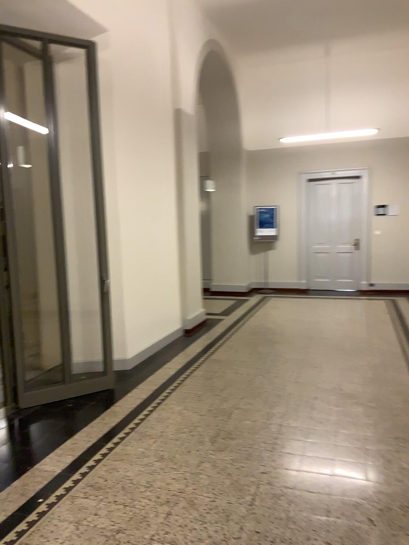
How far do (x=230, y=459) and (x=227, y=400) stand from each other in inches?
38.9

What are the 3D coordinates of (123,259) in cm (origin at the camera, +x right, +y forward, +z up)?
(-83, 472, 7)

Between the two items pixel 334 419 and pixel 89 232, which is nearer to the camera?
pixel 334 419

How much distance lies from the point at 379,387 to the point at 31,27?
4307mm

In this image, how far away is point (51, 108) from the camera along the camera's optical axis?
12.5 ft

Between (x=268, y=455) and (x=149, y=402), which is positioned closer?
(x=268, y=455)

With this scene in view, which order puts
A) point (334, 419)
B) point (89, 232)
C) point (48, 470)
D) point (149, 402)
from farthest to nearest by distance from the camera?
point (89, 232)
point (149, 402)
point (334, 419)
point (48, 470)

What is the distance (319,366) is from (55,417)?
256 centimetres

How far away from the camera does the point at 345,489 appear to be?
2.55 metres

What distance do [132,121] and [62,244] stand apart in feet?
5.25

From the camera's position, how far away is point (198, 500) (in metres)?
2.47

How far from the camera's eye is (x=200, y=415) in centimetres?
358

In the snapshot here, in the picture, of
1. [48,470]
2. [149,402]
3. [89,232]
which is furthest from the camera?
[89,232]

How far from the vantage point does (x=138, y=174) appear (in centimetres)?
496

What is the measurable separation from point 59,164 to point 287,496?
3.61m

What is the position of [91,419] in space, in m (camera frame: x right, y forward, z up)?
(-0.88, 3.56, -1.20)

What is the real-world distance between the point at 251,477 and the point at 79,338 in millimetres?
2588

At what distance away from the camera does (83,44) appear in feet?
13.1

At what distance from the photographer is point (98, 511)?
241 centimetres

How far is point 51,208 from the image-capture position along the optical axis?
3.84 m

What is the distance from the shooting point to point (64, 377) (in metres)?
4.26

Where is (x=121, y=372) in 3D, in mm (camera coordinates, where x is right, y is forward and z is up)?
(-833, 4598, -1075)

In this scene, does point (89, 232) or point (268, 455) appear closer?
point (268, 455)
